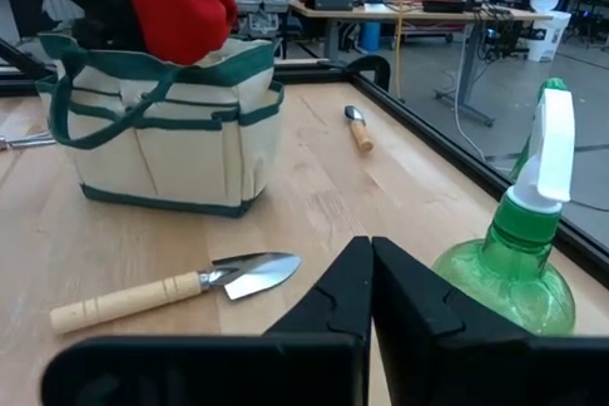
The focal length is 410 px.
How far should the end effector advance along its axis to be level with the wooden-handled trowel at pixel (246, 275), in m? 0.17
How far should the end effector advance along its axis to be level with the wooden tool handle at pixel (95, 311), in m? 0.12
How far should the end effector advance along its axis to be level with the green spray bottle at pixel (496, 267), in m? 0.10
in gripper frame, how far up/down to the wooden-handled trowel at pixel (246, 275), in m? down 0.12
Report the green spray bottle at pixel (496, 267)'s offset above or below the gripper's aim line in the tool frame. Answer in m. down 0.07
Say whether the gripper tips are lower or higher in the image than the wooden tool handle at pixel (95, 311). higher
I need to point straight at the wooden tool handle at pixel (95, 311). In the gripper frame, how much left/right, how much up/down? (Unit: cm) left 16; down 11
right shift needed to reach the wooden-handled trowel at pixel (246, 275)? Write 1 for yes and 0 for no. 0
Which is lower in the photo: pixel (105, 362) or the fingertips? pixel (105, 362)
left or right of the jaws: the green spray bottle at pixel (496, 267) right
